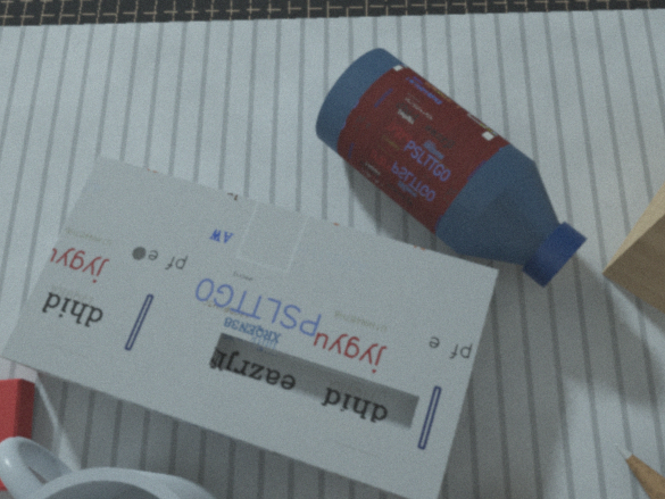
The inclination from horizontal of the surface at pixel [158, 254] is 0°.
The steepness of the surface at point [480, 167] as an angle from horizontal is 5°.
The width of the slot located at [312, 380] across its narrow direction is 0.6 inches.
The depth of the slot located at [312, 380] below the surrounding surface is 0.5 inches.
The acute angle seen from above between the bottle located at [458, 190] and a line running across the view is 44°.
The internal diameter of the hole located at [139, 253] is 0.3 inches.
